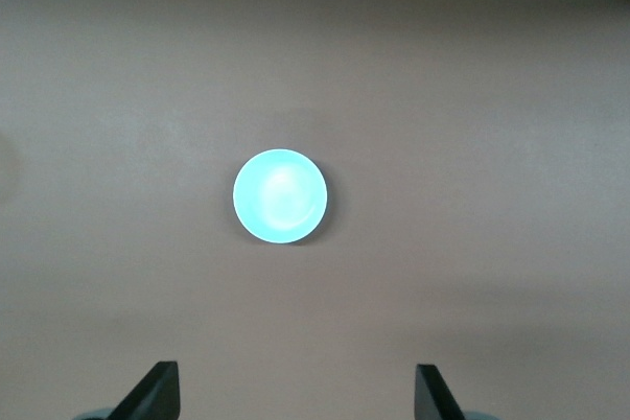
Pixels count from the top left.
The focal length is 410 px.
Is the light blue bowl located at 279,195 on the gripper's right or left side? For the light blue bowl located at 279,195, it's left.
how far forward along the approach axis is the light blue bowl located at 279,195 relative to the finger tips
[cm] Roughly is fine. About 40 centimeters.
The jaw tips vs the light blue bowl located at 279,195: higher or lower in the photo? In the photo, the jaw tips appear lower than the light blue bowl located at 279,195.
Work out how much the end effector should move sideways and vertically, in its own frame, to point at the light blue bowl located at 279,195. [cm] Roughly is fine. In the tool frame, pointing the fingers straight at the light blue bowl located at 279,195 calls for a shift of 5 centimeters left and 6 centimeters up.
